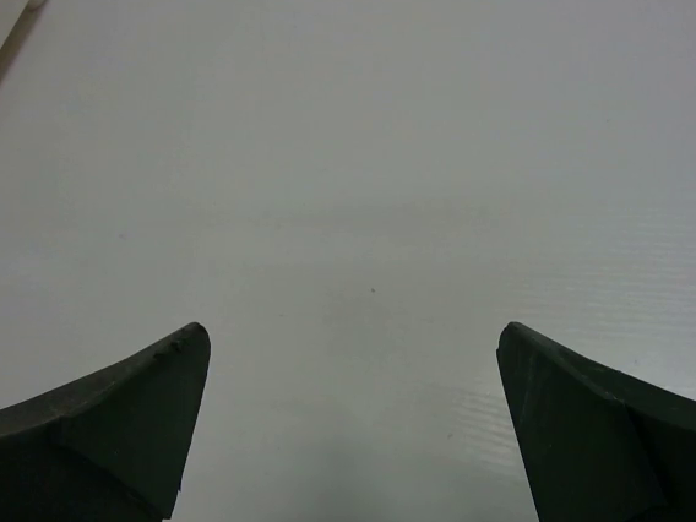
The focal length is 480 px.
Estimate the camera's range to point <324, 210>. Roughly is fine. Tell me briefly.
Along the camera's viewing axis, point <324, 210> is 29 centimetres out.
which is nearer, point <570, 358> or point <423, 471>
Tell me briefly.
Comparing point <570, 358> with point <423, 471>, the nearer to the camera is point <570, 358>.
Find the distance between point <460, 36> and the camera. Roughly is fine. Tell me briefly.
In camera coordinates, point <460, 36> has a depth of 31 centimetres.
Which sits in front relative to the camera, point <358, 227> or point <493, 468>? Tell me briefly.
Comparing how far point <358, 227> and point <493, 468> are from the camera, the nearer is point <493, 468>.
